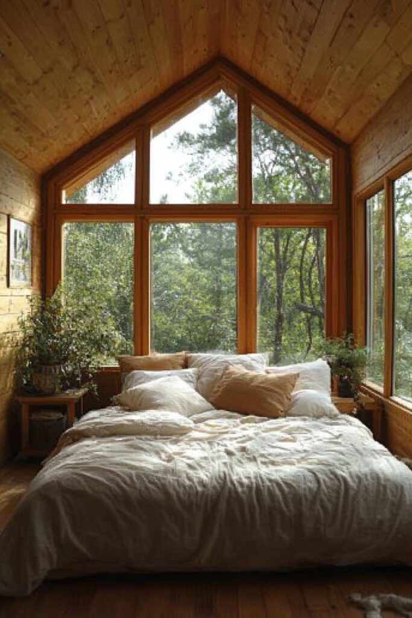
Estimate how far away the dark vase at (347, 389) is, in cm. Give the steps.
Edge pixels: (346, 378), (346, 397)
True size ≈ 15.9 cm
Apparent size = 397 − 378 = 19 px
Focal length ≈ 590 px
Distance = focal length × true size ÷ apparent size = 590 × 15.9 ÷ 19 = 493.7 cm
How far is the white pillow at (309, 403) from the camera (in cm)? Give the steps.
Edge pixels: (287, 411), (339, 413)
True size ≈ 36.3 cm
Apparent size = √((339 − 287)² + (413 − 411)²) = 52 px
Distance = focal length × true size ÷ apparent size = 590 × 36.3 ÷ 52 = 411.9 cm
